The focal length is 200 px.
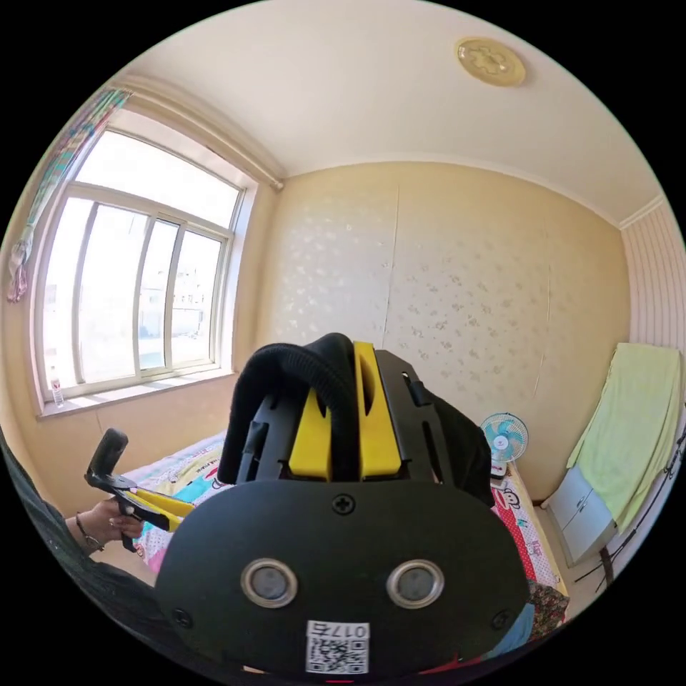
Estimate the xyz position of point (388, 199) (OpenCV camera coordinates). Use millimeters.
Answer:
(396, -1251, 1378)

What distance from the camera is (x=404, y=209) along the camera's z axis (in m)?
1.34

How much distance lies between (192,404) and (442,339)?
80.23 inches

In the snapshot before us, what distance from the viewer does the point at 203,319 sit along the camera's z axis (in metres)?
1.66

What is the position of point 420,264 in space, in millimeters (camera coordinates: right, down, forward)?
(593, -626, 1354)

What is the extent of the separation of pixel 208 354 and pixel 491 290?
255.0 centimetres

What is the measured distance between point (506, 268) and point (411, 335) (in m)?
0.91

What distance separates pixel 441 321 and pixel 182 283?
2.16 meters

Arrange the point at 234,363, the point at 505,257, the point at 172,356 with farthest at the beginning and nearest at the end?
1. the point at 234,363
2. the point at 172,356
3. the point at 505,257

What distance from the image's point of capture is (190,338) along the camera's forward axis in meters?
1.56

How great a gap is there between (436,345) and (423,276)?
20.19 inches

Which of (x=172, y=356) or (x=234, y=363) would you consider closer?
(x=172, y=356)

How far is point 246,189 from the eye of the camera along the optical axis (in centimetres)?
159.6

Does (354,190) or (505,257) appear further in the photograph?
(354,190)

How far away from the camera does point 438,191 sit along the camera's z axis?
3.995 ft

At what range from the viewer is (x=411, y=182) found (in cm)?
128.4

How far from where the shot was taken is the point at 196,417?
1.40 metres

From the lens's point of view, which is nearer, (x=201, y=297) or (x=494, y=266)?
(x=494, y=266)

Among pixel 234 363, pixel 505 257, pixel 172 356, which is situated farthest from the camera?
pixel 234 363

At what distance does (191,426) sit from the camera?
1.35 metres

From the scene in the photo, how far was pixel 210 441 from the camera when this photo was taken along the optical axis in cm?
106.9

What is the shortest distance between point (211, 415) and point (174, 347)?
2.268ft

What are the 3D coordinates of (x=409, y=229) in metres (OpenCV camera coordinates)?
(0.536, -0.932, 1.349)
